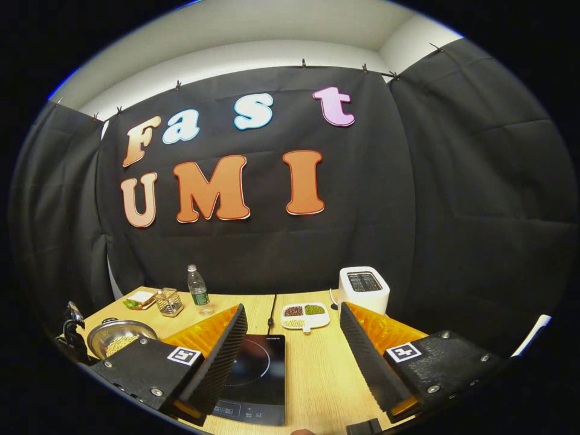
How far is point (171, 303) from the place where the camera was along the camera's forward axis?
0.548m

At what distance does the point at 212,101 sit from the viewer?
74.6 centimetres

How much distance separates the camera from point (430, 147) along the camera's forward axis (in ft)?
2.203

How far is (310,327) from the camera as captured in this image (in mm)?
471

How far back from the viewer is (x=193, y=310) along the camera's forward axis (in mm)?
589

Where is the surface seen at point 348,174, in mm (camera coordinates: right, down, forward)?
(253, -209, 787)

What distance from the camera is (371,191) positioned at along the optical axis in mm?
794

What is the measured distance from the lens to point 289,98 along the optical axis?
76.0cm

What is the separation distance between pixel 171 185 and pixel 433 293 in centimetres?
133.5

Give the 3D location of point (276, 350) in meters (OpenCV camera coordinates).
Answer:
(-0.032, 0.345, 0.344)

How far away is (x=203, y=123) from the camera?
29.71 inches

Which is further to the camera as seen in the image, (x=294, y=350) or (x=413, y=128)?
(x=413, y=128)

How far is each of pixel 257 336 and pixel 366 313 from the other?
0.414 metres

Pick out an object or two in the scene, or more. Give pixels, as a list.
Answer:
- pot (115, 333)
- cooktop (253, 374)

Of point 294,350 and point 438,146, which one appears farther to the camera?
point 438,146

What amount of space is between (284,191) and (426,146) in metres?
0.731

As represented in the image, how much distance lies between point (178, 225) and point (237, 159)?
0.433 meters

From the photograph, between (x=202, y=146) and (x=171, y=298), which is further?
(x=202, y=146)
